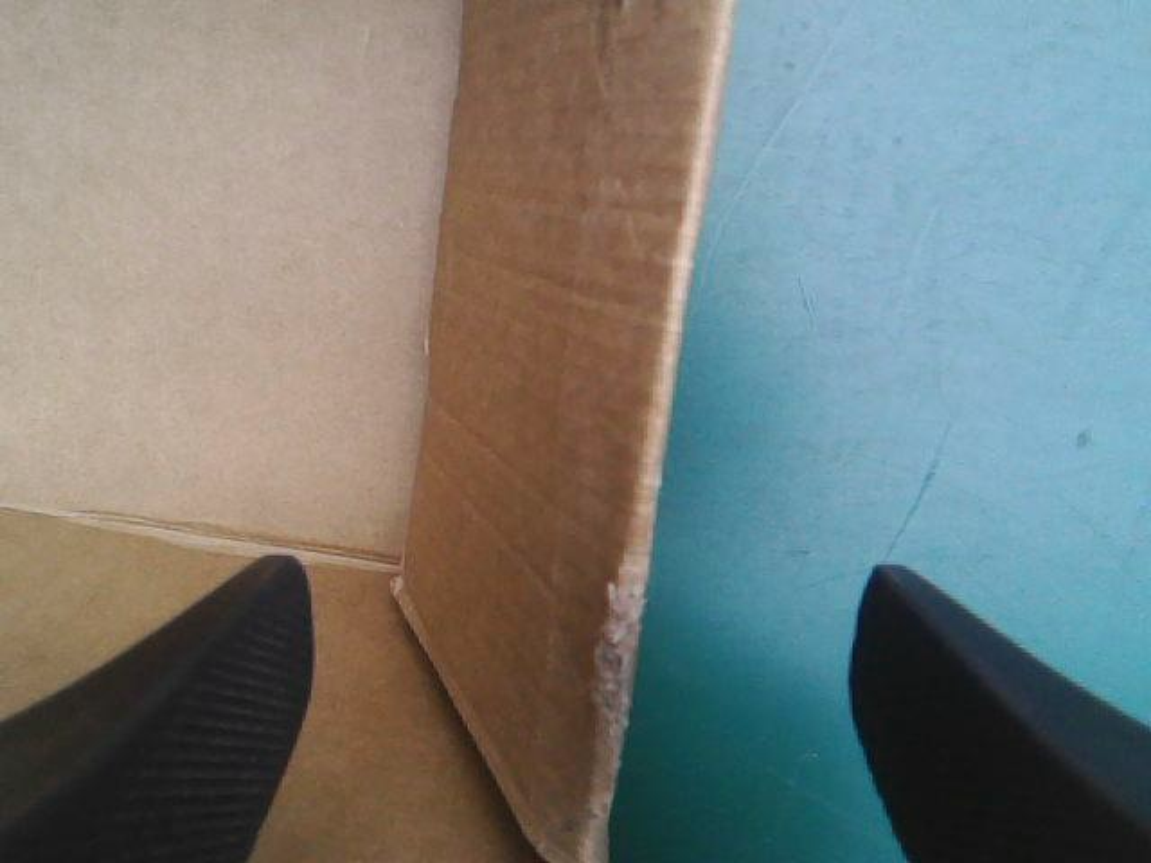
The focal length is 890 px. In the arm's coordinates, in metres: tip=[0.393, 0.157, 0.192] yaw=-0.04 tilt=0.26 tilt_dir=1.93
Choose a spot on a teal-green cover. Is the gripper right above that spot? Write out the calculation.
Teal-green cover: at (918, 367)
Going straight down, the gripper lands at: (586, 609)
Offset right in the image ~ 0.073 m
Offset up in the image ~ 0.027 m
Image right, in the arm's axes = (cos(yaw), sin(yaw)) = (cos(-0.04), sin(-0.04)) = (0.999, -0.040)
Image up, in the arm's axes = (-sin(yaw), cos(yaw)) = (0.040, 0.999)
Move = offset right * image right + offset up * image up = 0.073 * (0.999, -0.040) + 0.027 * (0.040, 0.999) = (0.074, 0.024) m
Target = tip + move = (0.393, 0.157) + (0.074, 0.024) = (0.467, 0.181) m
Distance to move = sqrt(0.074**2 + 0.024**2) = 0.078 m
Lined up (within 0.02 m)? 0.078 >= 0.02, so no
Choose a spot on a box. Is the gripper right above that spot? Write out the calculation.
Box: at (234, 387)
Going straight down, the gripper lands at: (586, 609)
Offset right in the image ~ -0.102 m
Offset up in the image ~ 0.017 m
Image right, in the arm's axes = (cos(yaw), sin(yaw)) = (cos(-0.04), sin(-0.04)) = (0.999, -0.040)
Image up, in the arm's axes = (-sin(yaw), cos(yaw)) = (0.040, 0.999)
Move = offset right * image right + offset up * image up = -0.102 * (0.999, -0.040) + 0.017 * (0.040, 0.999) = (-0.101, 0.021) m
Target = tip + move = (0.393, 0.157) + (-0.101, 0.021) = (0.292, 0.178) m
Distance to move = sqrt((-0.101)**2 + 0.021**2) = 0.103 m
Lined up (within 0.02 m)? 0.103 >= 0.02, so no
